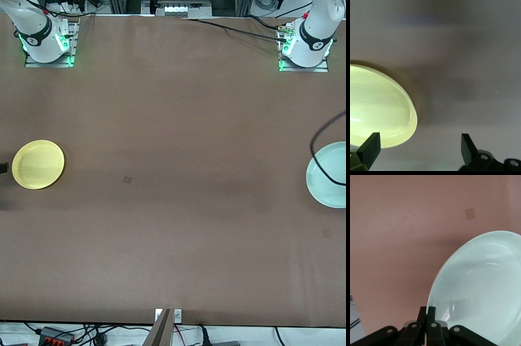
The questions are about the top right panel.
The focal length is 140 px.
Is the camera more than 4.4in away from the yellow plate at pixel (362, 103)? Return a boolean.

True

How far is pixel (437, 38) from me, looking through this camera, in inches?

7in.

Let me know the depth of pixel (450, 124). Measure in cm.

25cm.

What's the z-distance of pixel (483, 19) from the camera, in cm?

15cm.

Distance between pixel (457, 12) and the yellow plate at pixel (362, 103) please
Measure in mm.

196mm.

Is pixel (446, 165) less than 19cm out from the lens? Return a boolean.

False

